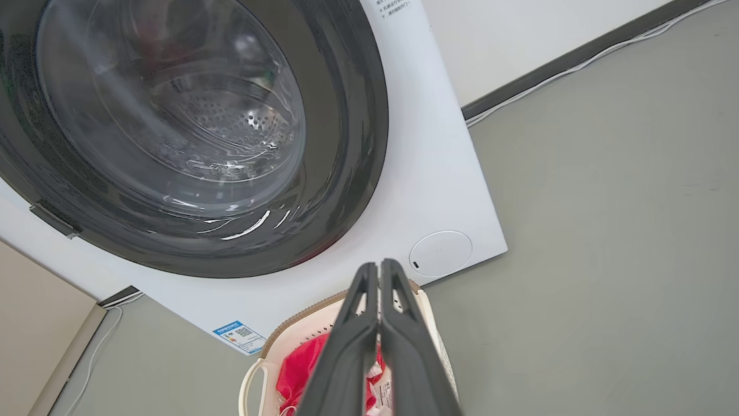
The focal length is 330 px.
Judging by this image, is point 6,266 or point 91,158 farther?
point 6,266

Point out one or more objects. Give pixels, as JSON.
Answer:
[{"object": "basket", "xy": [255, 382]}]

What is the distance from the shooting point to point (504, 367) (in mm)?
489

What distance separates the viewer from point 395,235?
58.8 cm

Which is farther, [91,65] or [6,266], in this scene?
[6,266]

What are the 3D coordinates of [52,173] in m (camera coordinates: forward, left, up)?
(0.446, 0.426, 0.047)

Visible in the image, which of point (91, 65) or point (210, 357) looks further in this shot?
point (210, 357)

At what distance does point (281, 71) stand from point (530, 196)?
565 mm

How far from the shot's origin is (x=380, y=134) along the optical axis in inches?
17.84

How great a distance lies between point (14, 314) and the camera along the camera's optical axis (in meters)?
1.180

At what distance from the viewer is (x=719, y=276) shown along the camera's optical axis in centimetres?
43.5

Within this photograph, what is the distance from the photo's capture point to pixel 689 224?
0.511m

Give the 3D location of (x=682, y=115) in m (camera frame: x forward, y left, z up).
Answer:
(0.676, -0.651, 0.194)

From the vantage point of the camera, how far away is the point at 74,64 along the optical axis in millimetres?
404

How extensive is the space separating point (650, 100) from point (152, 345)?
5.194ft

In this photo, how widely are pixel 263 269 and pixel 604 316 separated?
0.539 metres

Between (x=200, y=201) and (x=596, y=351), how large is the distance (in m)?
0.631

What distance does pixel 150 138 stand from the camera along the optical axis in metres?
0.482
